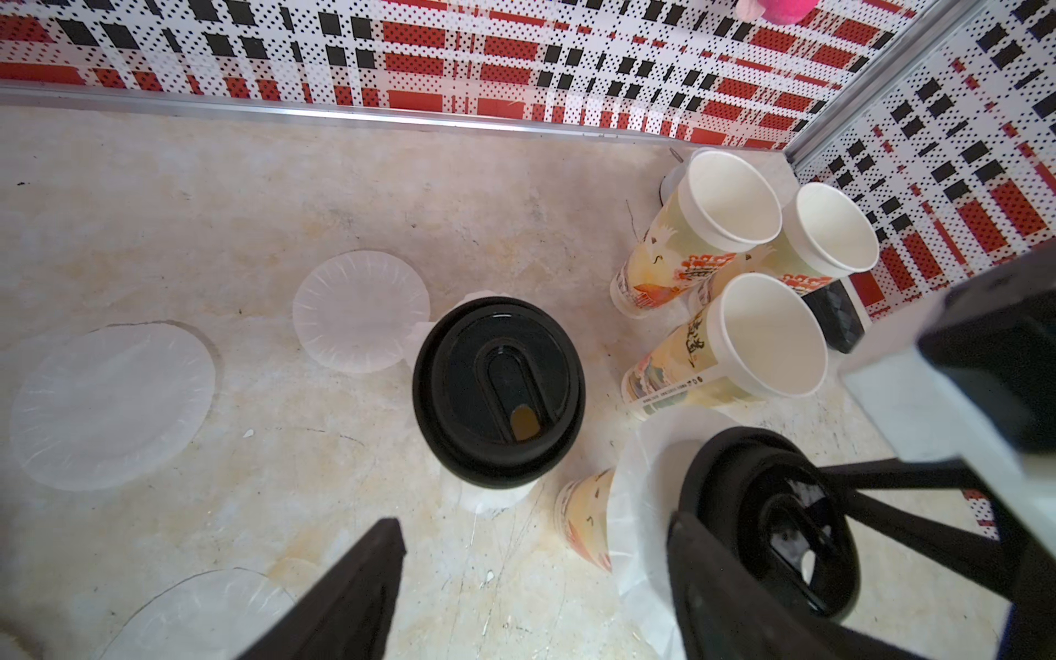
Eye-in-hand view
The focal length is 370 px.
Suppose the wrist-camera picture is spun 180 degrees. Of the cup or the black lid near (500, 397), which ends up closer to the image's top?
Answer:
the black lid
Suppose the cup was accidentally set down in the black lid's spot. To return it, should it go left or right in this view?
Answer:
right
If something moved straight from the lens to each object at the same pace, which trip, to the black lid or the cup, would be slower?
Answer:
the cup
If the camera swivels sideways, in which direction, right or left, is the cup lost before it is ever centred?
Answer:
left
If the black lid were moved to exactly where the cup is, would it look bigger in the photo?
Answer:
no
